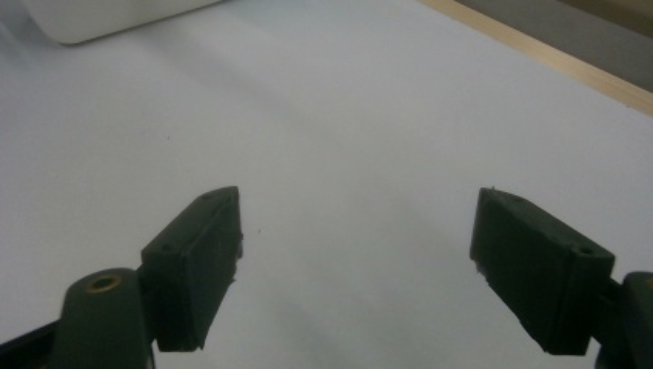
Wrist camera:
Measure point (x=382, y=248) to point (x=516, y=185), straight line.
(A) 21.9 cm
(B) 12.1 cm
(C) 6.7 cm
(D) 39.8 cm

B

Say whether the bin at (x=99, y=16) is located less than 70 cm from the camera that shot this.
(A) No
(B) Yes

B

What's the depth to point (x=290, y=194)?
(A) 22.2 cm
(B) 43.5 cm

A

